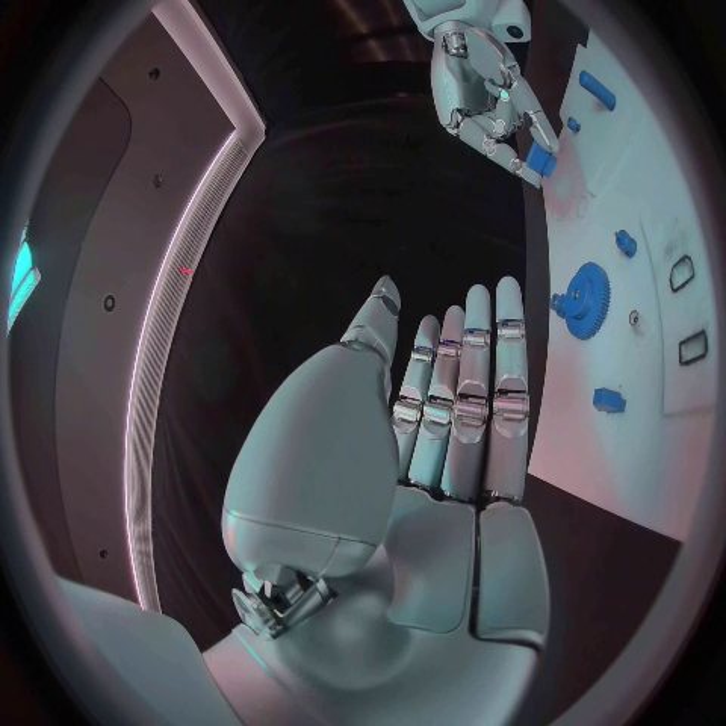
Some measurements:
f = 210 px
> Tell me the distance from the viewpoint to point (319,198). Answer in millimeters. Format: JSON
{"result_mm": 709}
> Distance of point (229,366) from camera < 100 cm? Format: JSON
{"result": true}
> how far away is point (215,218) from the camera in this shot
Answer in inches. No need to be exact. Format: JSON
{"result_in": 37}
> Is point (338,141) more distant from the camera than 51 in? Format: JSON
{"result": false}
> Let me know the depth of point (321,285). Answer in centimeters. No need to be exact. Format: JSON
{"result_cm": 63}
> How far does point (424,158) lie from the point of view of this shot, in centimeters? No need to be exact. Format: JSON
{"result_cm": 62}
